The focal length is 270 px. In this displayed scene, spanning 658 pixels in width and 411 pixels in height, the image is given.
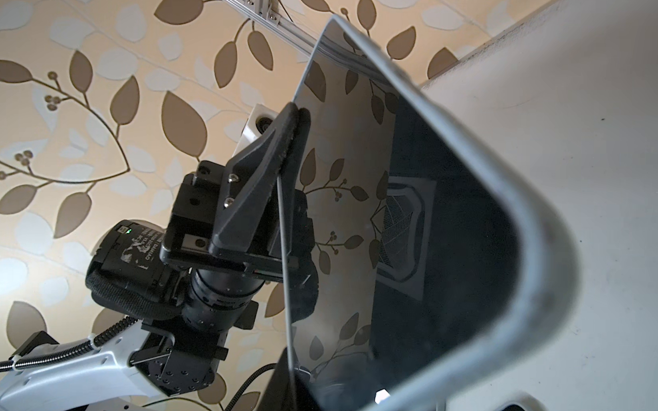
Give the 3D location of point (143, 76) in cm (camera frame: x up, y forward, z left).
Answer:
(28.8, 63.2, 44.4)

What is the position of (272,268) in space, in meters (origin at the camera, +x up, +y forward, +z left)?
(-0.038, 0.171, 0.036)

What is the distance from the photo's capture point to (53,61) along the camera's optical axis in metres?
0.580

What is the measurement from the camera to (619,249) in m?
0.212

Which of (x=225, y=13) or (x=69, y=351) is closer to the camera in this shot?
(x=69, y=351)

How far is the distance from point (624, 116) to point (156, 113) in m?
0.799

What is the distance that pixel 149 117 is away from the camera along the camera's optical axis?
0.637 metres

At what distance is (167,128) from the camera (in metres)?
0.648

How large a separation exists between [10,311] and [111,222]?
0.844ft

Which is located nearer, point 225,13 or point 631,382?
point 631,382

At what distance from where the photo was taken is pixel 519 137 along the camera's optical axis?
0.341 meters

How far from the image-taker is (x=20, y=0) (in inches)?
22.13

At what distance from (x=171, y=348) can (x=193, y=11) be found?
0.747 metres

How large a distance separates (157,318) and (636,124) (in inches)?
16.99

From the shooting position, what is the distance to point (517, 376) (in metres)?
0.237

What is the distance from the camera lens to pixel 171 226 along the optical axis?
0.160 meters

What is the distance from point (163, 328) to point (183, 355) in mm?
28

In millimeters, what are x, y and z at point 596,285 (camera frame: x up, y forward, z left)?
(-59, 215, -210)

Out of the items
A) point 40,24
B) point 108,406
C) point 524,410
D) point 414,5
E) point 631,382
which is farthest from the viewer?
point 40,24

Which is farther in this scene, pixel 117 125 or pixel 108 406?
pixel 117 125

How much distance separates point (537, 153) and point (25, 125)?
3.069ft

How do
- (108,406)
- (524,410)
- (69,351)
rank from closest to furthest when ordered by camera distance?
(524,410) → (69,351) → (108,406)

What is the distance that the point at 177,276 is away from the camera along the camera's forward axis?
0.216 meters
